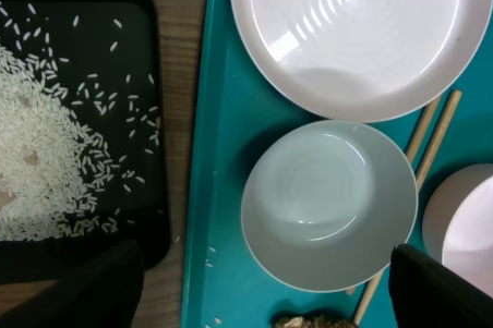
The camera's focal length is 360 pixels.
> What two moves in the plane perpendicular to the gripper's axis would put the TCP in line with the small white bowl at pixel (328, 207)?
Right by 4.8 cm / down by 10.3 cm.
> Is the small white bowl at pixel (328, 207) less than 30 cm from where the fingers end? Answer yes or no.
Yes.
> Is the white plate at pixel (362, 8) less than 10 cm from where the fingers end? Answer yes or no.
No.
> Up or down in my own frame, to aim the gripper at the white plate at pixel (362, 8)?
Up.
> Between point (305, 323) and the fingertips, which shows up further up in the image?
The fingertips.
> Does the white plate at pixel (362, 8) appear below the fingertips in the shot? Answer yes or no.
No.
